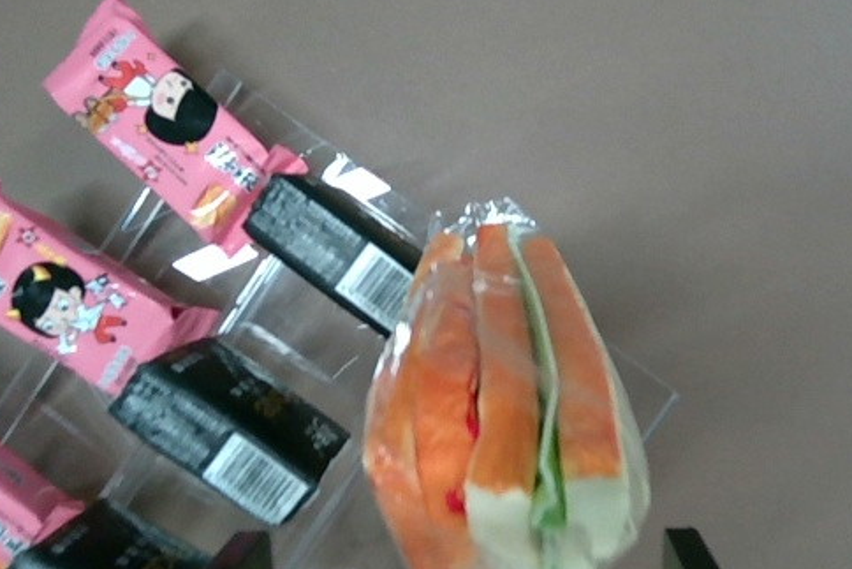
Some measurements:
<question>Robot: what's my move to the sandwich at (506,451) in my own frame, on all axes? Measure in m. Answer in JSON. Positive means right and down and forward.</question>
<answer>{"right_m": 0.008, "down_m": -0.026, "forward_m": -0.016}</answer>
